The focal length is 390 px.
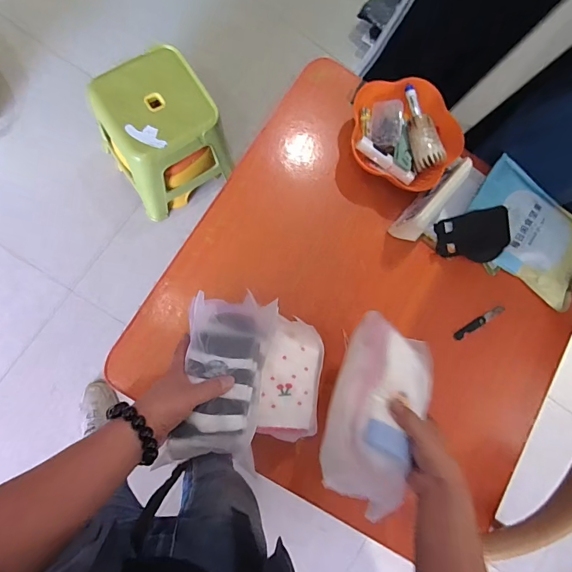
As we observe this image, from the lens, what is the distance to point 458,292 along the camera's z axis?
2.219ft

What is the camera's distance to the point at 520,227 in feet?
2.227

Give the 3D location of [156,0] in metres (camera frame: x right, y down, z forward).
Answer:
(-0.442, -0.976, 1.317)

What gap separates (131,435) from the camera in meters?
0.382

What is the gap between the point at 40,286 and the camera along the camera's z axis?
111.0 centimetres

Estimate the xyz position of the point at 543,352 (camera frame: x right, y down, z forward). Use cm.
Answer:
(46.1, 11.9, 69.0)

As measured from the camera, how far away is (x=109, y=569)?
0.903ft

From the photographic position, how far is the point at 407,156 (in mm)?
634

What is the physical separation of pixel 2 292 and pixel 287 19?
1.302m

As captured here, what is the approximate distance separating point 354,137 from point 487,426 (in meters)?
0.539

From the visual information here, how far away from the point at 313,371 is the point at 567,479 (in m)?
0.507

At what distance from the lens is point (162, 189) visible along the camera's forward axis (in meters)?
1.051

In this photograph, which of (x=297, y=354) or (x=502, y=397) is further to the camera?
(x=502, y=397)

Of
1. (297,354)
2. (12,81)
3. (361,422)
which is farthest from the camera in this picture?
(12,81)

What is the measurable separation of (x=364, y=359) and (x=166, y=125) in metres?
0.764

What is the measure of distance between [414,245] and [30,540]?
0.618 metres

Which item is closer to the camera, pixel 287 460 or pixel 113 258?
pixel 287 460

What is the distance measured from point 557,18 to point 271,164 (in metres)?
0.423

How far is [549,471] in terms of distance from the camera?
2.163 ft

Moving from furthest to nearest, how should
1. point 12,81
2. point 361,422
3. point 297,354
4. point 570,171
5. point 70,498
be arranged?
1. point 12,81
2. point 570,171
3. point 297,354
4. point 361,422
5. point 70,498

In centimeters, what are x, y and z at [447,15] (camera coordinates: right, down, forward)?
(32.3, -54.2, 77.2)

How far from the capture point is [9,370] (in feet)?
3.561

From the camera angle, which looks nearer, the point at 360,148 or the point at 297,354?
the point at 297,354
